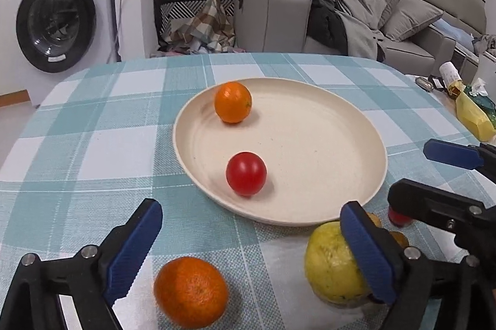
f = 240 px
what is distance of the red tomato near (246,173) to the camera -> Roughly 16.7cm
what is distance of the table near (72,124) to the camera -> Roughly 23.4cm
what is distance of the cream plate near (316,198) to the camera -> Roughly 18.5cm
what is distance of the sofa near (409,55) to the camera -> Roughly 108.7cm
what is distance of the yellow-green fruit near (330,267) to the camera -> Roughly 10.6cm
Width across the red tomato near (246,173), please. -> Roughly 3.0cm
